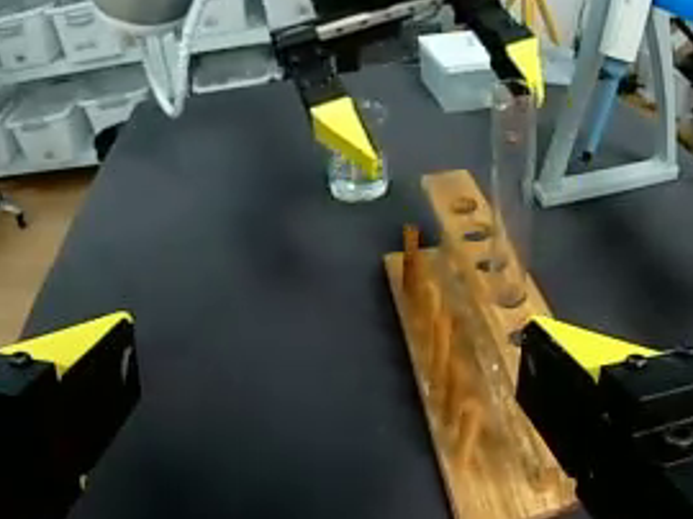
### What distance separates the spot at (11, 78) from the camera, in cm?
179.6 cm, roughly.

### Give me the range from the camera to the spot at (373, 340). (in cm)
Looks like 39.1 cm.

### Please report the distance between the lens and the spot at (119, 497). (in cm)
The depth is 29.7 cm.

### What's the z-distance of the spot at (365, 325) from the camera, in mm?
Looks like 404 mm.

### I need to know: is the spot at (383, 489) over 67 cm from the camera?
no

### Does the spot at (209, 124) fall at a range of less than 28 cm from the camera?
no

